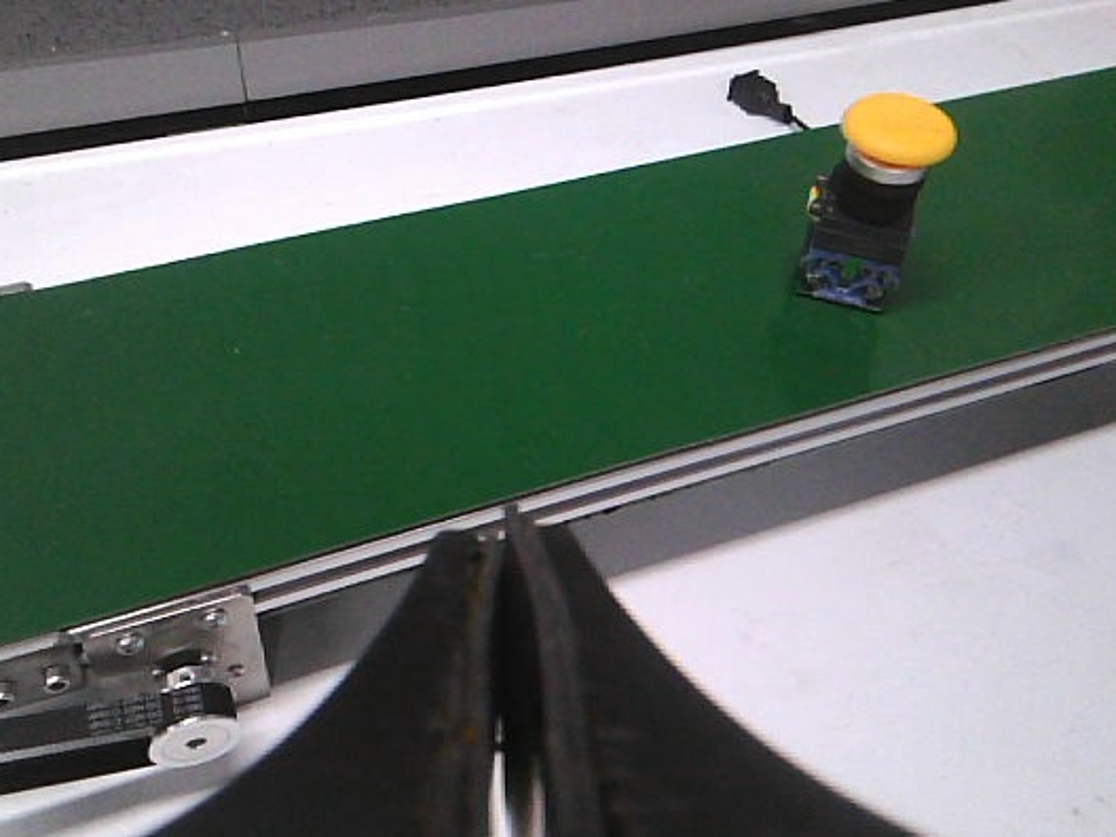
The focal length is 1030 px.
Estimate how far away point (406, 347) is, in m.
0.38
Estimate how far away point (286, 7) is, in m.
0.54
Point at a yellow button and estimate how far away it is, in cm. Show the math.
Pixel: (897, 129)
Edge pixels: (847, 113), (951, 147)
Size in pixels = √((951 − 847)² + (147 − 113)²) = 109 px
Real size ≈ 3.6 cm
Distance from the camera = focal length × real size ÷ size in pixels = 1030 × 3.6 ÷ 109 = 34.0 cm
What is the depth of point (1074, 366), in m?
0.41
